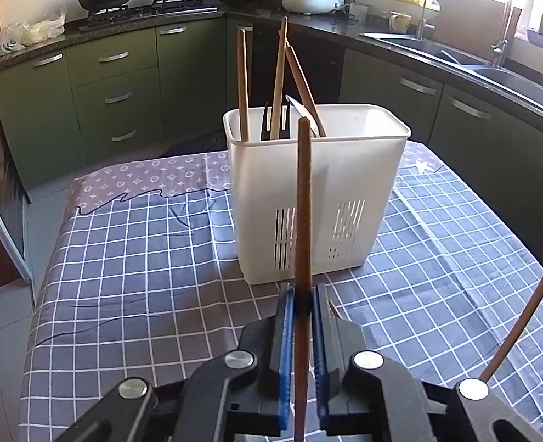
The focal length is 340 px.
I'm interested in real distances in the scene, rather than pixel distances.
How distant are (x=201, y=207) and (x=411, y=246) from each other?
26.0 cm

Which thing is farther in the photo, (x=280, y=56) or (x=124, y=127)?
(x=124, y=127)

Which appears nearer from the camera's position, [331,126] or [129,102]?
[331,126]

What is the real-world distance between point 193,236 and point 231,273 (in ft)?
0.234

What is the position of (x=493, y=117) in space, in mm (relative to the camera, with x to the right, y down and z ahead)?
(568, -268, 705)

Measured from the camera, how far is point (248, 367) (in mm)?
78

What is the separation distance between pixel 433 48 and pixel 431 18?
0.798ft

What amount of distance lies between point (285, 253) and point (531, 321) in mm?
286

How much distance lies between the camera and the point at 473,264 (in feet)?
1.143

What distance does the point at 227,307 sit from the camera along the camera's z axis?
30.7cm

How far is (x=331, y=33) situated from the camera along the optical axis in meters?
1.060

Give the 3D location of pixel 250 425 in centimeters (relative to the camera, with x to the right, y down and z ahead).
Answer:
(-0.6, 4.8, 6.9)

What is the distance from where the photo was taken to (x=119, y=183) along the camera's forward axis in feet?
1.498

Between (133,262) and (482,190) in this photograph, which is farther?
(482,190)

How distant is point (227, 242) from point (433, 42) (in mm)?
1301

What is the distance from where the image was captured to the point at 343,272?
13.49 inches

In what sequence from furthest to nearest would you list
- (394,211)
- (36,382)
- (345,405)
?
(394,211)
(36,382)
(345,405)

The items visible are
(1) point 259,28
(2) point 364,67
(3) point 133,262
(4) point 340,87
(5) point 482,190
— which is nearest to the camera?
(3) point 133,262

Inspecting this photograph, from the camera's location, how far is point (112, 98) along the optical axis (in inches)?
59.08

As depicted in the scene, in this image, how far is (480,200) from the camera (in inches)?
17.52

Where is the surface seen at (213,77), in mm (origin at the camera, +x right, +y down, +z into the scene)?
(-337, -803, 1765)

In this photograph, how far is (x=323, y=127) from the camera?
11.23 inches

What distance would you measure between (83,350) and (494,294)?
429 mm
